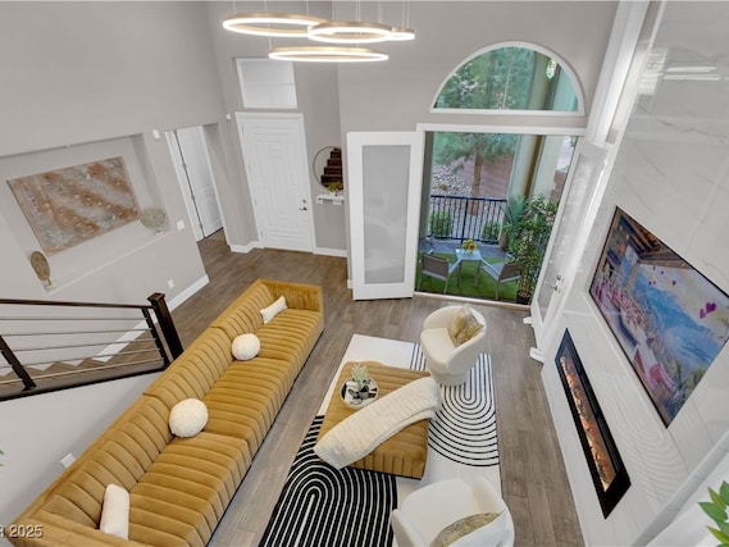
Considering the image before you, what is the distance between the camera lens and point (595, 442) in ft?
8.05

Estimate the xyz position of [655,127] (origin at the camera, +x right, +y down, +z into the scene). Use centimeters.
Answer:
(192, -96, 211)

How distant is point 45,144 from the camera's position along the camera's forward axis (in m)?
3.37

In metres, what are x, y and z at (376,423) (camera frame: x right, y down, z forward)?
(0.10, 1.24, 2.75)

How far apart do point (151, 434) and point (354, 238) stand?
312cm

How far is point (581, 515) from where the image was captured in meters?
2.51

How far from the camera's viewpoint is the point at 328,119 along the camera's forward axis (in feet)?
17.5

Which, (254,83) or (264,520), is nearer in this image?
(264,520)

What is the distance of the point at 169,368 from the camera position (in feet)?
10.0

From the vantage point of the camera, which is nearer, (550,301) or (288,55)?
(288,55)

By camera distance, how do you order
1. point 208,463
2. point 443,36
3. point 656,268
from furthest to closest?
point 443,36 → point 208,463 → point 656,268

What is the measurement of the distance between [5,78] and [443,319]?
182 inches

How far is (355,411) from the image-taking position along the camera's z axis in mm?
3015

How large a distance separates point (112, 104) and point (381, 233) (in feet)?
11.4

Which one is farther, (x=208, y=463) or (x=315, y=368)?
(x=315, y=368)

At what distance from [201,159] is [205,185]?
1.72 feet

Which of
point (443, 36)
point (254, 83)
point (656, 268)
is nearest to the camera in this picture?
point (656, 268)

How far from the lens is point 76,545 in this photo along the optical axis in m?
1.91

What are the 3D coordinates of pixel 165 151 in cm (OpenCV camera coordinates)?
(-270, -166, 471)

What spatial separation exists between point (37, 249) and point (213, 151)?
297 cm

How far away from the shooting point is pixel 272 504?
2726mm

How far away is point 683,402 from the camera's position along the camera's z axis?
1.65 meters

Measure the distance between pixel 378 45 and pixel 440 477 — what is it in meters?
4.61
